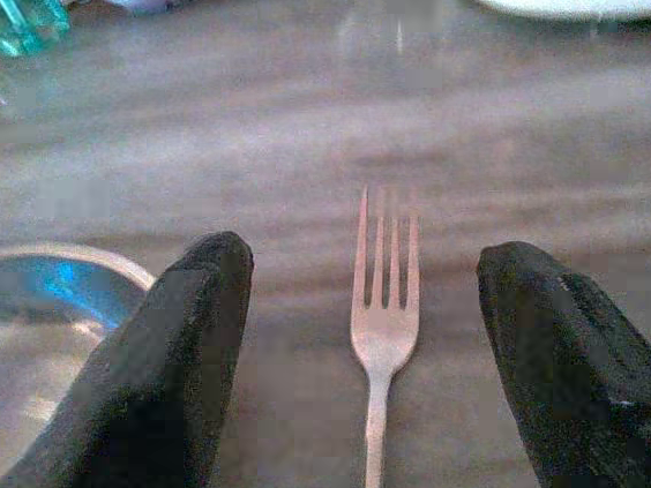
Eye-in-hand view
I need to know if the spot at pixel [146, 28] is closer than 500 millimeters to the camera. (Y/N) Y.
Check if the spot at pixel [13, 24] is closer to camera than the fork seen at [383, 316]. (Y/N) N.
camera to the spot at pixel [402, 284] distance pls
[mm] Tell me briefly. 171 millimeters or so.
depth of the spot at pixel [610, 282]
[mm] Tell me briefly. Looks like 162 millimeters.
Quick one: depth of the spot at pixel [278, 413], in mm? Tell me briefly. 144 millimeters.
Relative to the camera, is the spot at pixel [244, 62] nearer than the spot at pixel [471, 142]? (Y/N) N.
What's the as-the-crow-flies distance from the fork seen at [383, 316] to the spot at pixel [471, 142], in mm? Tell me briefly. Best guess: 109 millimeters.
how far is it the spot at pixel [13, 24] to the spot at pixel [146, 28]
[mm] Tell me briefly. They're about 99 millimeters apart.
